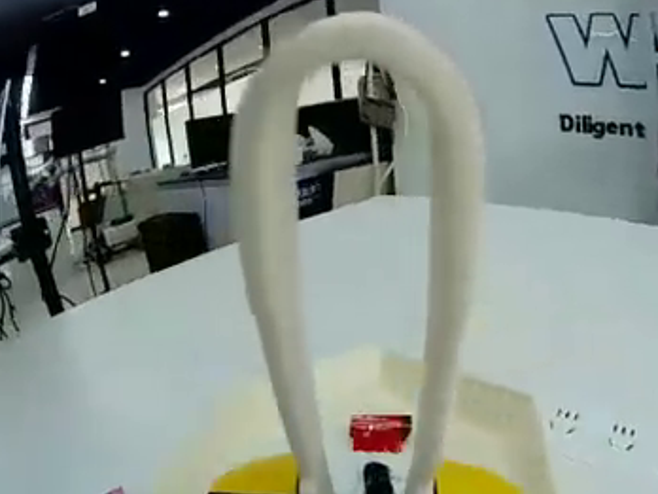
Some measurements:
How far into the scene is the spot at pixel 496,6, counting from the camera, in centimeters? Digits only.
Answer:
209.5
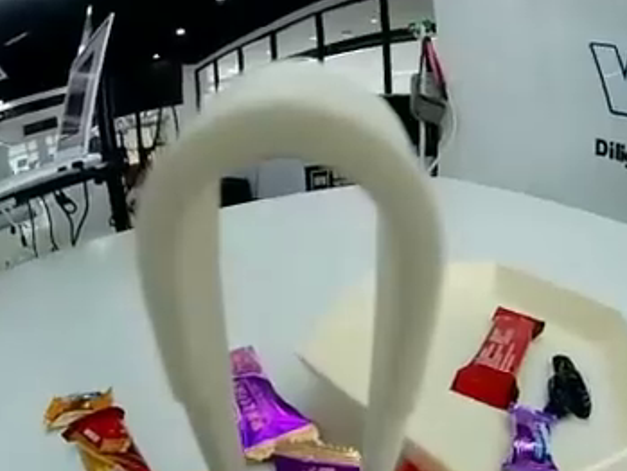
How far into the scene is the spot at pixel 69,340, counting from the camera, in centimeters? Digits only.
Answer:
24.1
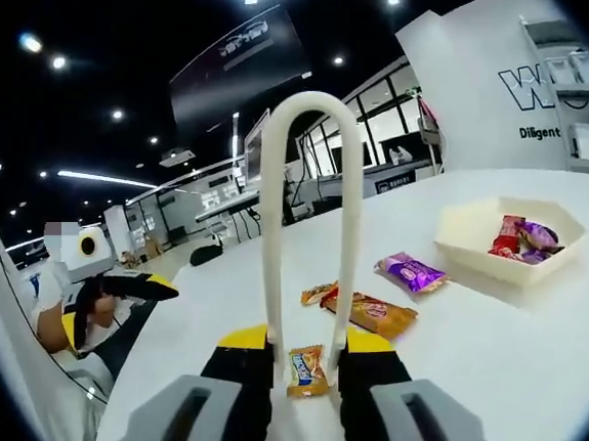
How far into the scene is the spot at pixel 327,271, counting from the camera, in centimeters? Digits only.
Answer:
27.6
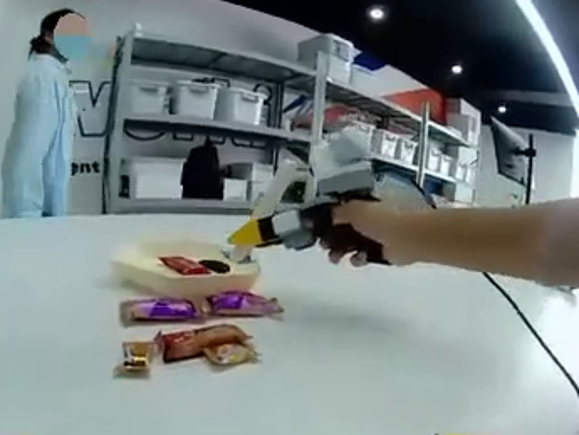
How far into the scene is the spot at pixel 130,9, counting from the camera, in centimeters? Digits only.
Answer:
253.7
